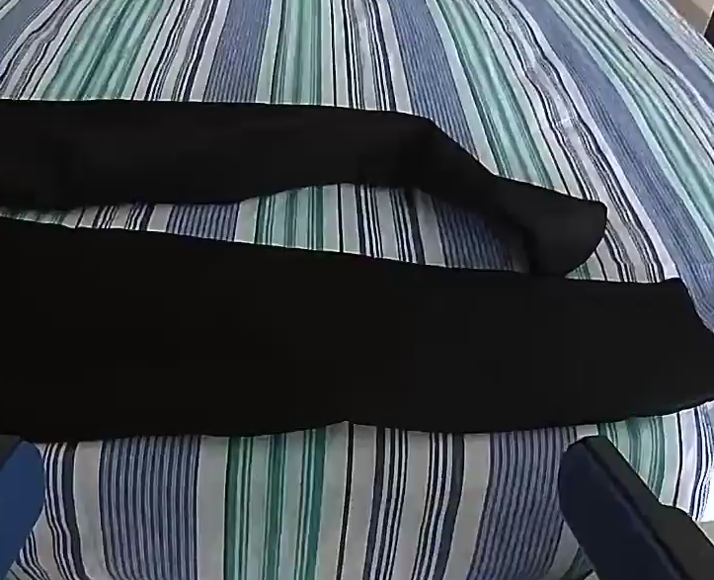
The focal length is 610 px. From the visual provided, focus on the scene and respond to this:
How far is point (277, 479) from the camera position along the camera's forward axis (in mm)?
300

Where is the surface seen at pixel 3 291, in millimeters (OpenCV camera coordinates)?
(-238, 3, 361)

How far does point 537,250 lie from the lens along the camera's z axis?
0.42m

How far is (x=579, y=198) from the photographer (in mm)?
476

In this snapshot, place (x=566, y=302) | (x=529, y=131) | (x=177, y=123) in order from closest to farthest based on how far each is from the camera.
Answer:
(x=566, y=302) → (x=177, y=123) → (x=529, y=131)

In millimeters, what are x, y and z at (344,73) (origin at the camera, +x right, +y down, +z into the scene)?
(-11, -223, 600)

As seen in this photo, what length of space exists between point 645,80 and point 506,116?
249 millimetres

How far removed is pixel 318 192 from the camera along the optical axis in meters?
0.48

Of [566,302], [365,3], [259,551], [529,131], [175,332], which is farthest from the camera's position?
[365,3]

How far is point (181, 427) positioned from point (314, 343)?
9.4 centimetres

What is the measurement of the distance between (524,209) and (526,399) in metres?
0.14

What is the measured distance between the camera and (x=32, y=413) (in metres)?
0.29

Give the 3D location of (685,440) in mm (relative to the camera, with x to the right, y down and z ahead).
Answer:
(206, 94, 331)

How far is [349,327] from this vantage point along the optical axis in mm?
368

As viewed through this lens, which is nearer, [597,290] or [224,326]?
[224,326]

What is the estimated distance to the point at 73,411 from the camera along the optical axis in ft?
0.99

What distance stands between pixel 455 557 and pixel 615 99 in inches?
20.99

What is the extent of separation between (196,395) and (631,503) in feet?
0.85

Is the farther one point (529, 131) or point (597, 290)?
point (529, 131)

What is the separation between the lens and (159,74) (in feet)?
1.91

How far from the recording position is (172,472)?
29.4 cm

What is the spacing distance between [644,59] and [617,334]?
522 millimetres
